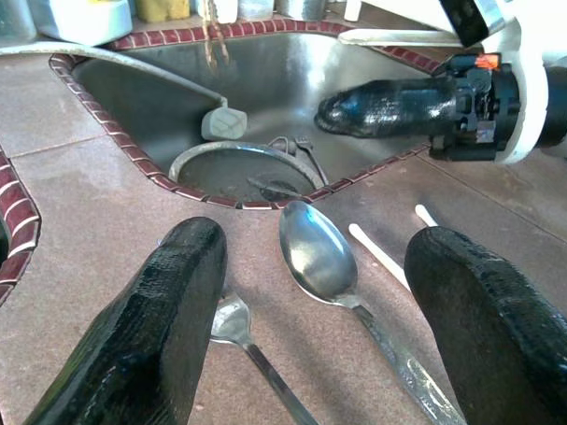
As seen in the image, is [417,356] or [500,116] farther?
[500,116]

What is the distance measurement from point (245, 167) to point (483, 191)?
0.973 feet

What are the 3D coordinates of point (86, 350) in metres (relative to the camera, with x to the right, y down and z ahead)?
(-0.031, 0.022, 0.059)

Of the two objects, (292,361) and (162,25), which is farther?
(162,25)

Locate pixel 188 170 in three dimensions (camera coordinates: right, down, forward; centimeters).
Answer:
(-10.9, -4.8, 43.1)

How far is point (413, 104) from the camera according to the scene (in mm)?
192

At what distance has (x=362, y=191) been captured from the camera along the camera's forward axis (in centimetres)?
24.9

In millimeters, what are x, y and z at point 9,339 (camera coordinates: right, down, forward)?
(-109, 51, 153)

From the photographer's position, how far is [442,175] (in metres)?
0.277

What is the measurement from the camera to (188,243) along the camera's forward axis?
84mm

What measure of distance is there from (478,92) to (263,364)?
0.173 meters

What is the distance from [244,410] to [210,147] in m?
0.353

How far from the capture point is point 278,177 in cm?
49.2

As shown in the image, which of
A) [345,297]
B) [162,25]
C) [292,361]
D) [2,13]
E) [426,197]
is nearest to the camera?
[292,361]

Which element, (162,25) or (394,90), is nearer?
(394,90)

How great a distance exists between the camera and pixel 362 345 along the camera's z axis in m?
0.166

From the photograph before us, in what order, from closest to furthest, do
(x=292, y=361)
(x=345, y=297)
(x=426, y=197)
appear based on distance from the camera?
(x=292, y=361) → (x=345, y=297) → (x=426, y=197)

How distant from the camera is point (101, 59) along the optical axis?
1.310 ft

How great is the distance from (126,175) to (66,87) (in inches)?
5.76

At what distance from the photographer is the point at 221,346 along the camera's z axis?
0.159m

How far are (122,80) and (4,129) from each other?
19.0 centimetres

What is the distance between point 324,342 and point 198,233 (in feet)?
0.326

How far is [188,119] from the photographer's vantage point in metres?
0.521
